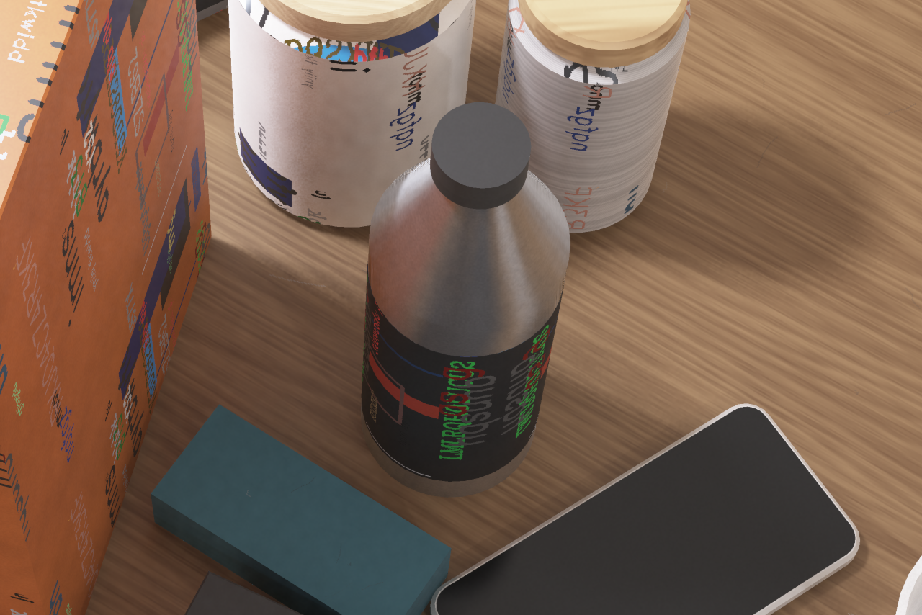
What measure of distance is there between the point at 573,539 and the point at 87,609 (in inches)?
6.87

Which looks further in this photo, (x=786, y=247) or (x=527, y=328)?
(x=786, y=247)

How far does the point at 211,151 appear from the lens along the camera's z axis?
995 mm

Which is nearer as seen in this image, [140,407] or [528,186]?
[528,186]

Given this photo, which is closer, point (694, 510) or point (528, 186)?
point (528, 186)

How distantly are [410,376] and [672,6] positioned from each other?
156mm

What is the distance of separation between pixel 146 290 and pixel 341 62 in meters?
0.102

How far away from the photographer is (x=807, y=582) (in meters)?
0.920

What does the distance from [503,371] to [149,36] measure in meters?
0.165

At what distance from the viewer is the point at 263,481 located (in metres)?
0.905

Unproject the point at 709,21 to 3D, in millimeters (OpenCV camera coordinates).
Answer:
(100, -115, 1035)

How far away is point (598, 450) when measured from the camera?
947 mm

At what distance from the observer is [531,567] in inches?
36.08

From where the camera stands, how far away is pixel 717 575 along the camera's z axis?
0.919 metres

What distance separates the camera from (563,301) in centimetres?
97.4

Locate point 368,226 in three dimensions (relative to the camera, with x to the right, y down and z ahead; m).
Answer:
(-0.035, -0.031, 0.984)

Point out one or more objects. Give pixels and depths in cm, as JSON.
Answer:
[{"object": "bottle", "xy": [462, 307], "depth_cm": 80.7}]

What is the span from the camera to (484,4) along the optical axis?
1.033 metres
